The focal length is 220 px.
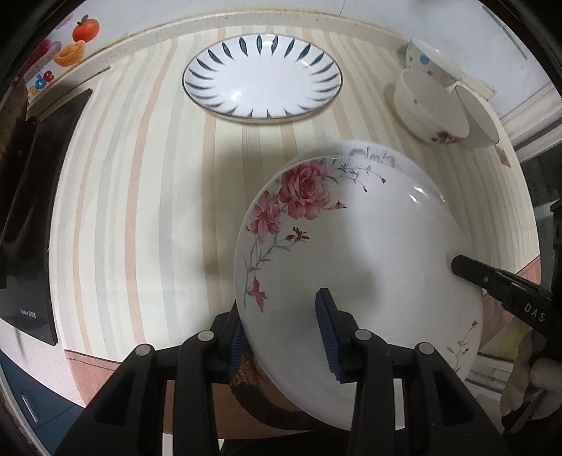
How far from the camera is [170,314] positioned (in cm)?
14.7

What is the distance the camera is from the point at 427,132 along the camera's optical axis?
180 millimetres

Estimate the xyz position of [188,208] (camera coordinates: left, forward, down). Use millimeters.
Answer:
(76, 162, -24)

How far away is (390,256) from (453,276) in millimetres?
67

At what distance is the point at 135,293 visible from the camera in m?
0.146

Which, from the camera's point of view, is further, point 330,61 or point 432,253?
point 330,61

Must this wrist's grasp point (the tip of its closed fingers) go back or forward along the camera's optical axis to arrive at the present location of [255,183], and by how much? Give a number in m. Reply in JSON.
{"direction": "forward", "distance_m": 0.040}

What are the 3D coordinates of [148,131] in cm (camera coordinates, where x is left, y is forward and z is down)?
(13.9, 17.2, -11.1)

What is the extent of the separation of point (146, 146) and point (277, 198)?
0.152 meters

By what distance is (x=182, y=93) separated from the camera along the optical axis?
182 millimetres

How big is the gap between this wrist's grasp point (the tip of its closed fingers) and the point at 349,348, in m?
0.064

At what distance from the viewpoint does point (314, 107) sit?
7.43 inches

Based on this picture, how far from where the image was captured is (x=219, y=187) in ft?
0.550

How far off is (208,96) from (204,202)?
124 millimetres

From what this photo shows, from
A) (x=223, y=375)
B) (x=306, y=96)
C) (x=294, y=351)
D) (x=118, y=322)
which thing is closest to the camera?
(x=223, y=375)

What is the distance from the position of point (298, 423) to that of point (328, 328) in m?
0.133

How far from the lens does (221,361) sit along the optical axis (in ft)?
0.226

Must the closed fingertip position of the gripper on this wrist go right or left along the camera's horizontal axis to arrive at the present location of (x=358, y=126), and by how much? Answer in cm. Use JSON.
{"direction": "right", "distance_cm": 7.9}

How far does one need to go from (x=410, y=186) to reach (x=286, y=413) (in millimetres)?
212

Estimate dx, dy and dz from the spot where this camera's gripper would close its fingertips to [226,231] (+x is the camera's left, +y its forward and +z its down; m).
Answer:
(0.043, 0.032, -0.040)

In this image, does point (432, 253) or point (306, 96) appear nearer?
point (432, 253)

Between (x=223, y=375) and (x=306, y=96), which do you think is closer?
(x=223, y=375)

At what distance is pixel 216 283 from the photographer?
0.154 m

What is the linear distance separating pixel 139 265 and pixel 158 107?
0.563 feet

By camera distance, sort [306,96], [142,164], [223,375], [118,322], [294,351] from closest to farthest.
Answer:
[223,375]
[294,351]
[118,322]
[142,164]
[306,96]

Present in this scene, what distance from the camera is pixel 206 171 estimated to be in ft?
0.554

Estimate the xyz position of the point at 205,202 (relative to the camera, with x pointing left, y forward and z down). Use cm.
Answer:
(6.2, 16.4, -2.9)
